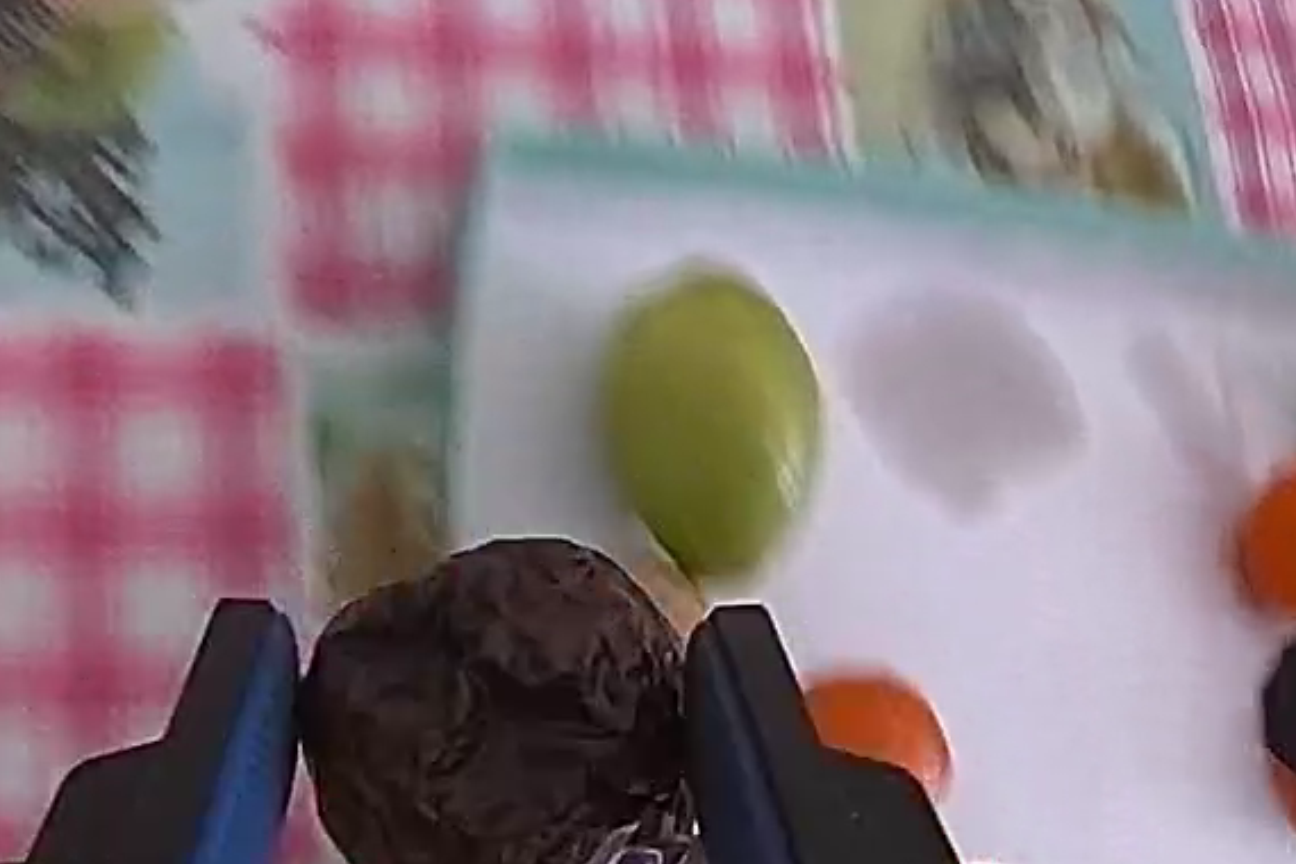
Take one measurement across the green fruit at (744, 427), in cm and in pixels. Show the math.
Physical size ≈ 3.8 cm
Edge pixels: (599, 427), (824, 427)
Size in pixels = 824 − 599 = 225 px
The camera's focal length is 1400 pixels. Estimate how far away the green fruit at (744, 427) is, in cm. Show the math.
Depth = focal length × physical size / size in pixels = 1400 × 3.8 / 225 = 23.6 cm
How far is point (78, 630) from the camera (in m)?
0.22
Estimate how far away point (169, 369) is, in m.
0.24
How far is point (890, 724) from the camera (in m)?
0.21
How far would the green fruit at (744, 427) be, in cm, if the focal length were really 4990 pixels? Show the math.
Depth = focal length × physical size / size in pixels = 4990 × 3.8 / 225 = 84.3 cm
